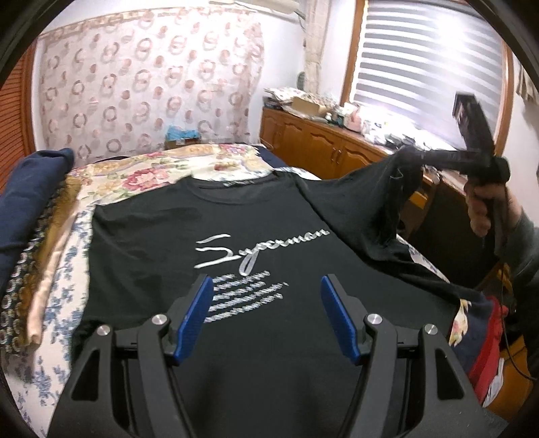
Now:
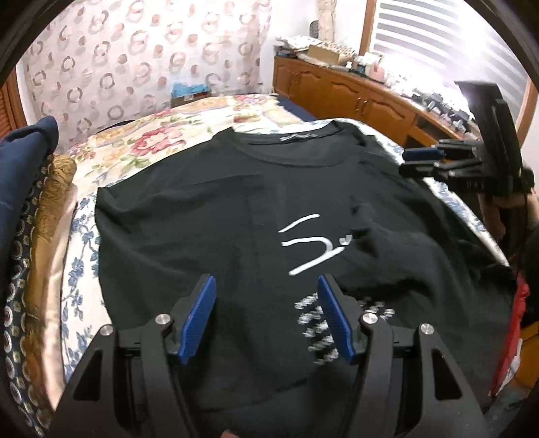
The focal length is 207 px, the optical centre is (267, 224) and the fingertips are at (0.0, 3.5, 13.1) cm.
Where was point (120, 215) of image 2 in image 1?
[108, 223]
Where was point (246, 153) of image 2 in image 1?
[195, 194]
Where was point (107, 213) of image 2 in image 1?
[98, 221]
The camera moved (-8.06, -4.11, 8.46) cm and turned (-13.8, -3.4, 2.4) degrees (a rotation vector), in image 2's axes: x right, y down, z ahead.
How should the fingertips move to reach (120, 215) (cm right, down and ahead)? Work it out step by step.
Same point in image 1: (108, 223)
Lens distortion: too large to triangulate
Depth ≈ 15.8 cm
Right of the camera ≈ -13.7 cm
Down from the camera ≈ -0.8 cm
From the fingertips = (right, down, depth) - fingertips = (-13.7, -0.8, 15.8) - (0.0, 3.5, 13.1) = (-13.7, -4.3, 2.7) cm
Between the fingers? no
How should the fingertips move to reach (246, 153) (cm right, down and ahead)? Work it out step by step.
Same point in image 1: (195, 194)
Lens distortion: too large to triangulate
Depth ≈ 24.0 cm
Right of the camera ≈ -2.5 cm
Down from the camera ≈ -8.6 cm
From the fingertips = (right, down, depth) - fingertips = (-2.5, -8.6, 24.0) - (0.0, 3.5, 13.1) = (-2.5, -12.1, 10.9) cm
Between the fingers? no
